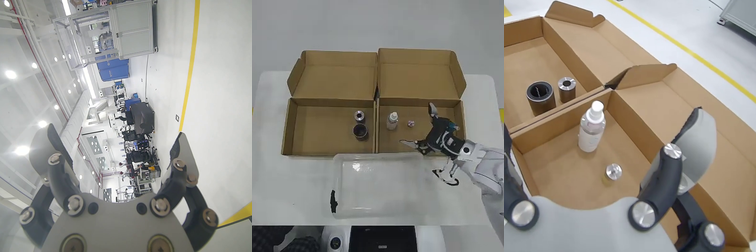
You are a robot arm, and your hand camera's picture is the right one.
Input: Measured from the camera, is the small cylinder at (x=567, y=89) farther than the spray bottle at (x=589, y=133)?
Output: yes
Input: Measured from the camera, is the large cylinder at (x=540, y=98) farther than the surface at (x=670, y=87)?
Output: no
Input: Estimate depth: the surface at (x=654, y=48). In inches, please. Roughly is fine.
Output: 67in
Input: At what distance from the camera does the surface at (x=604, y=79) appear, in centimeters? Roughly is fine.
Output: 34cm
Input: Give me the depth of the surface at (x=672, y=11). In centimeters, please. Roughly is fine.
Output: 242cm
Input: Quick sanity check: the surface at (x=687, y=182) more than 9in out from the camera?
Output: no
